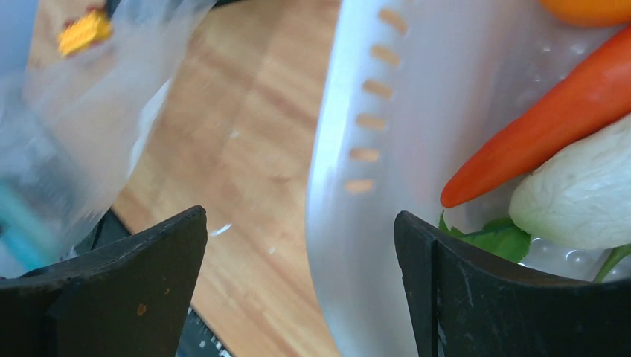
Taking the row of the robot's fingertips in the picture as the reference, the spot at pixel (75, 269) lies below it.
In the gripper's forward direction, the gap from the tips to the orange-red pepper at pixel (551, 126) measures 0.032 meters.
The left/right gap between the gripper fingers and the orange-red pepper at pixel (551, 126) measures 0.118 meters to the right.
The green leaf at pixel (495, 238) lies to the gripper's right.
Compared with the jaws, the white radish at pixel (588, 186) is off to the right.
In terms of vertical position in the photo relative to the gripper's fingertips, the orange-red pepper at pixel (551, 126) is further up.
